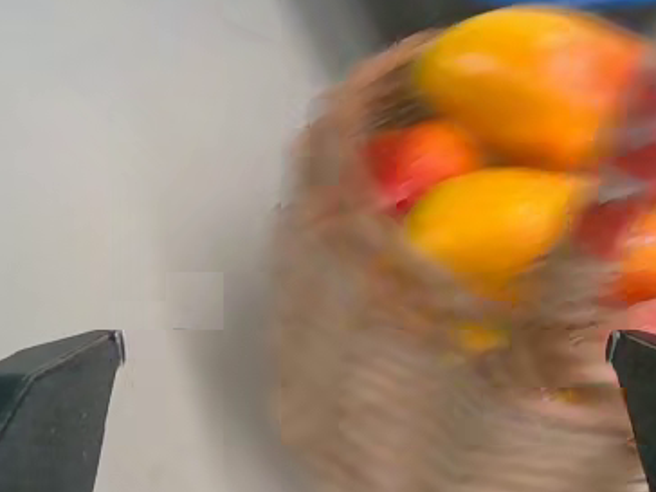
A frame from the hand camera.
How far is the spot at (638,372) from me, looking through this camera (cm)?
9 centimetres.

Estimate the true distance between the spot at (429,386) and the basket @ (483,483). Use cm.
3 centimetres.

